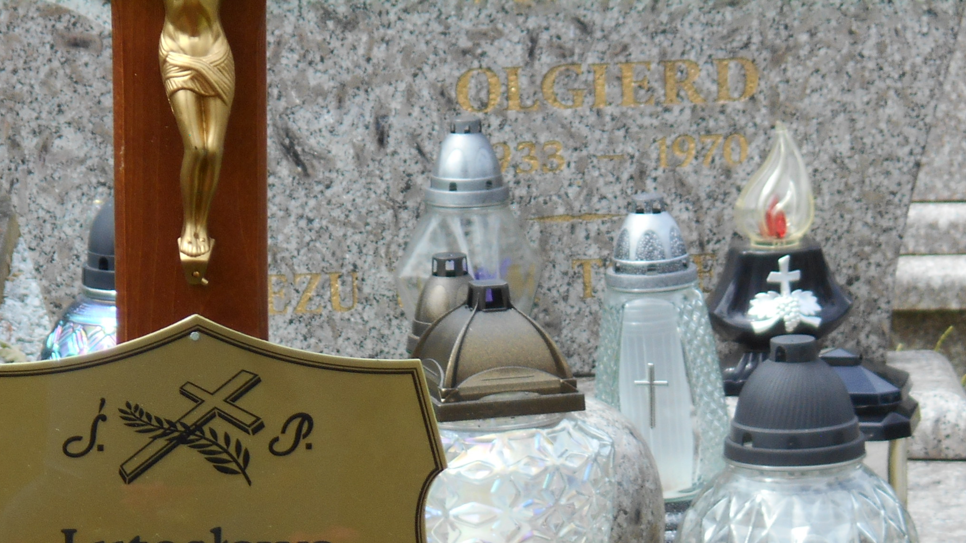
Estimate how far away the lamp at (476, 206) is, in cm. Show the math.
Opposite edges: (476, 120), (407, 317)
Real size: about 17.6 cm
Size in the image = sqrt((476 - 407)^2 + (317 - 120)^2) = 209 px
Focal length: about 6470 px
Depth = focal length * real size / size in the image = 6470 * 17.6 / 209 = 544.8 cm
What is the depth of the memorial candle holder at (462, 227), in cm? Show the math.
Opposite edges: (475, 119), (408, 317)
Real size: about 17.6 cm
Size in the image = sqrt((475 - 408)^2 + (317 - 119)^2) = 209 px
Depth = focal length * real size / size in the image = 6470 * 17.6 / 209 = 544.8 cm
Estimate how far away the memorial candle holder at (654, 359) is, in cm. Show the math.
Opposite edges: (625, 216), (684, 511)
Real size: about 23.5 cm
Size in the image = sqrt((684 - 625)^2 + (511 - 216)^2) = 301 px
Depth = focal length * real size / size in the image = 6470 * 23.5 / 301 = 505.1 cm
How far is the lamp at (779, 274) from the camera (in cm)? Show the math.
Opposite edges: (778, 123), (729, 393)
Real size: about 22.9 cm
Size in the image = sqrt((778 - 729)^2 + (393 - 123)^2) = 274 px
Depth = focal length * real size / size in the image = 6470 * 22.9 / 274 = 540.7 cm
